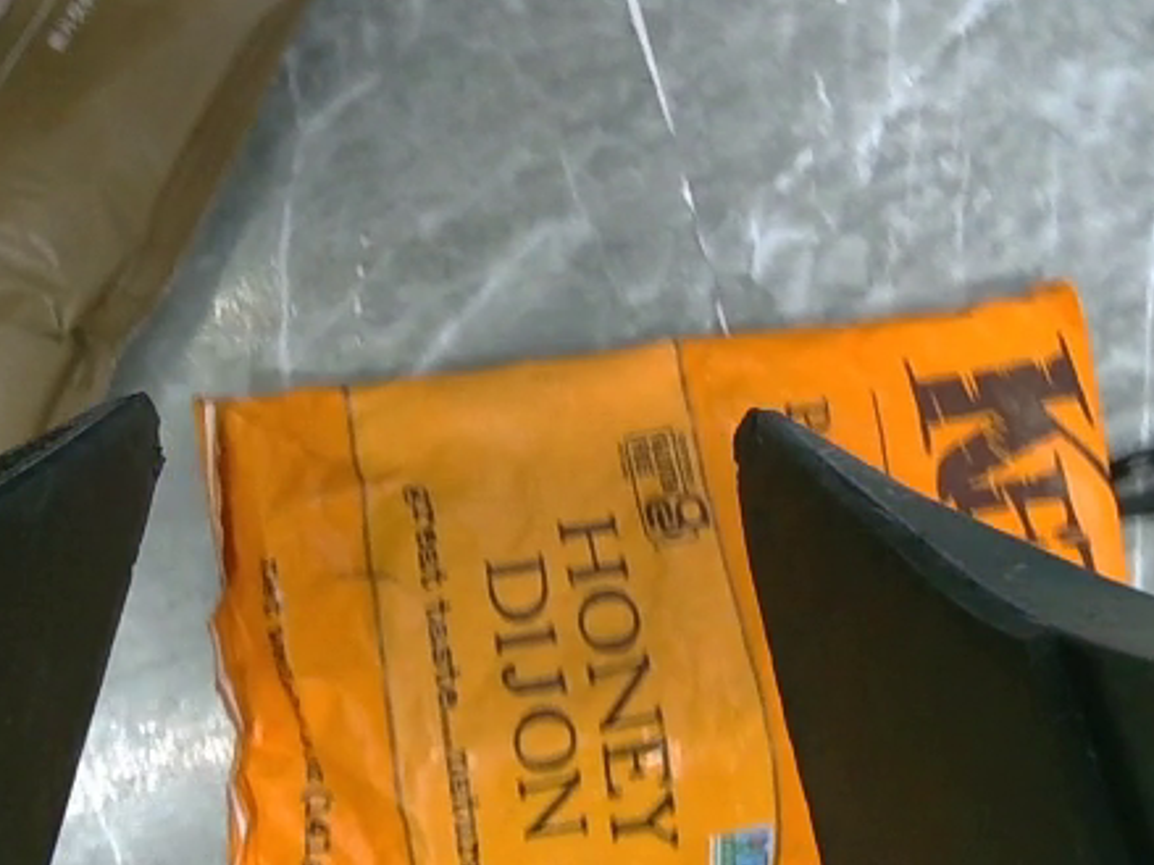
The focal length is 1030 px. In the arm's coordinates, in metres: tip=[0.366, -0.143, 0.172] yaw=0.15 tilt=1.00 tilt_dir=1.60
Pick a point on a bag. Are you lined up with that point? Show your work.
Bag: at (503, 703)
Spot straight below the gripper: (379, 420)
Error right in the picture ≈ 0.033 m
Error up in the picture ≈ -0.074 m
Picture right, in the arm's axes = (cos(yaw), sin(yaw)) = (cos(0.15), sin(0.15)) = (0.989, 0.149)
Picture up, in the arm's axes = (-sin(yaw), cos(yaw)) = (-0.149, 0.989)
Move = error right · picture right + error up · picture up = 0.033 · (0.989, 0.149) + (-0.074) · (-0.149, 0.989) = (0.044, -0.068) m
New position = tip + move = (0.366, -0.143) + (0.044, -0.068) = (0.410, -0.211) m
Length of the move = √(0.044² + (-0.068)²) = 0.081 m
Lined up (within 0.02 m)? 0.081 ≥ 0.02, so no
